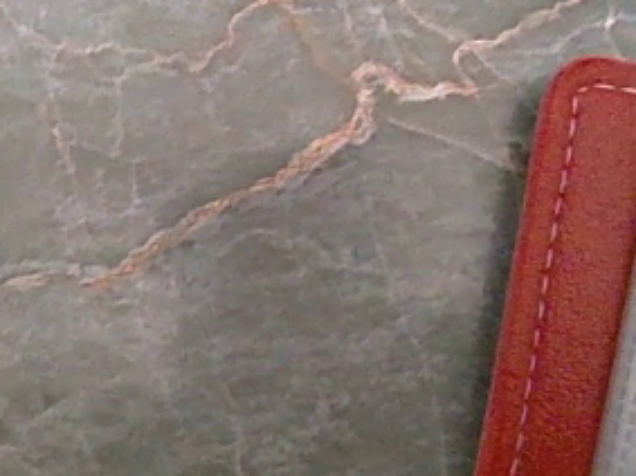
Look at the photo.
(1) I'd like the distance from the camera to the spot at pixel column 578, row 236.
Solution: It's roughly 4.1 in from the lens.
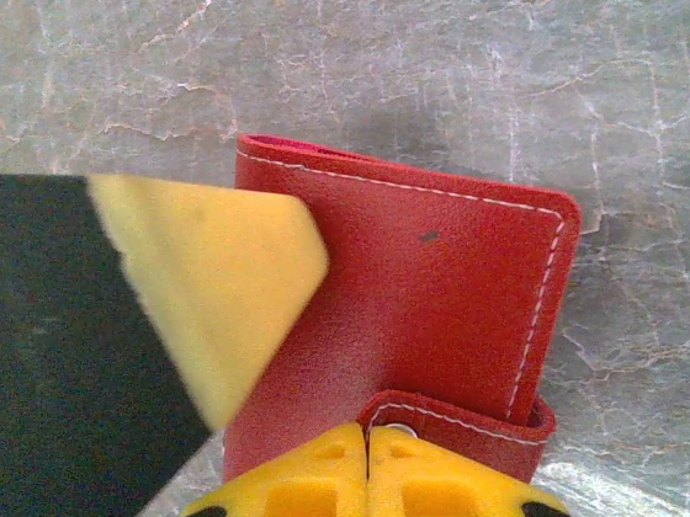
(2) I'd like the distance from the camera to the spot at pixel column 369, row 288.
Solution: It's roughly 3.8 in from the lens.
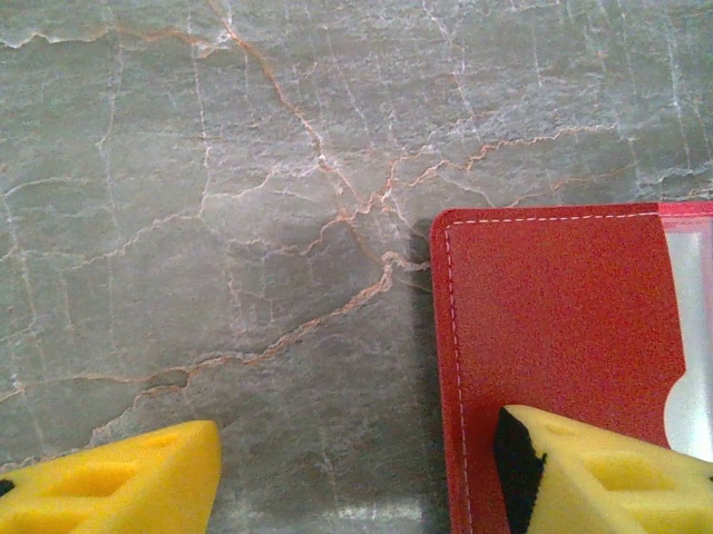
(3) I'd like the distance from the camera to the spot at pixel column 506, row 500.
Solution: It's roughly 3.5 in from the lens.
